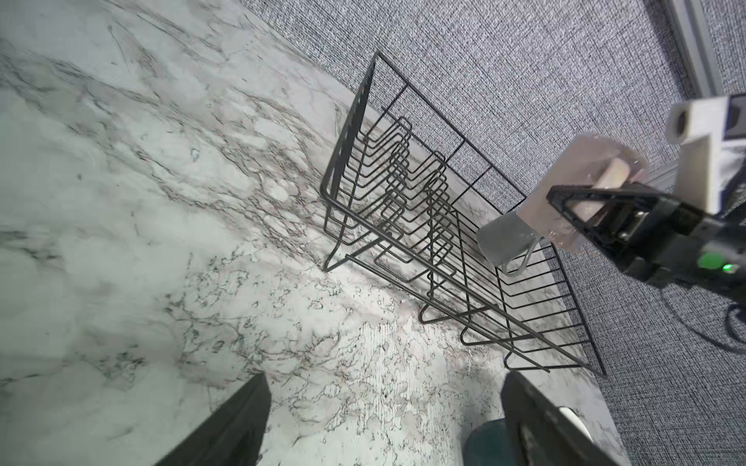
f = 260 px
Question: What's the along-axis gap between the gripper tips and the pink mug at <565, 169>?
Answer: About 24.7 cm, forward only.

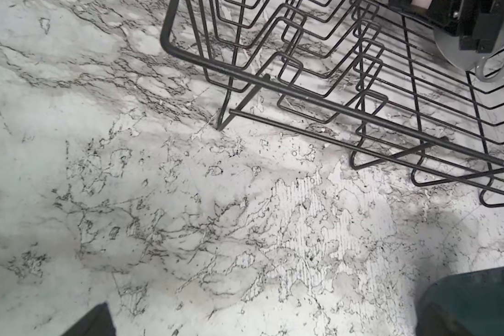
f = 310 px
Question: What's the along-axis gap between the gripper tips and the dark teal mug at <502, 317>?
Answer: About 7.9 cm, forward only.

